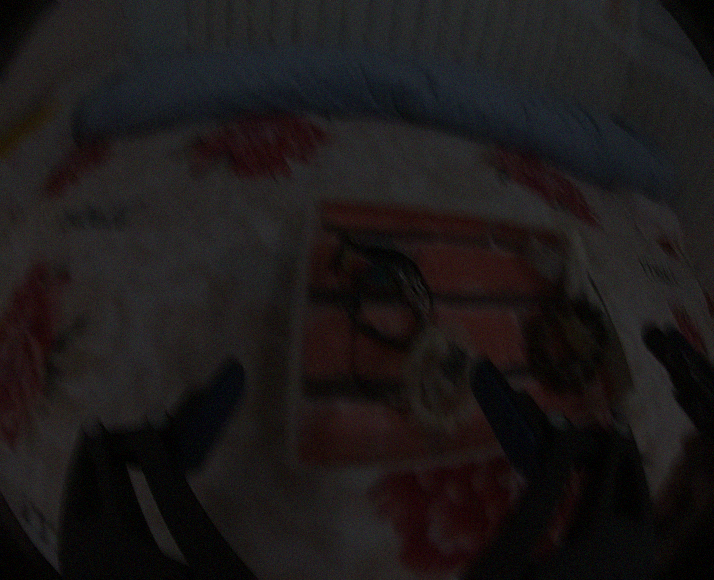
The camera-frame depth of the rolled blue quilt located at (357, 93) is 467 millimetres.
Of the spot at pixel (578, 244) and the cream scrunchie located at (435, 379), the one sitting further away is the spot at pixel (578, 244).
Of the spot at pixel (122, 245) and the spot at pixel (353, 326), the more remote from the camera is the spot at pixel (122, 245).
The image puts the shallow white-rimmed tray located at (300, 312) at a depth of 183 millimetres.
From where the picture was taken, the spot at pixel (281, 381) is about 179 millimetres away.
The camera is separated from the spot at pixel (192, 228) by 260 millimetres.
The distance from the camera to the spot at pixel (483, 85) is 494 millimetres.
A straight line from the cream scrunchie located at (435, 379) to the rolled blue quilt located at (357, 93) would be 541 millimetres long.
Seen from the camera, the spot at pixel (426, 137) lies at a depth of 480 millimetres.
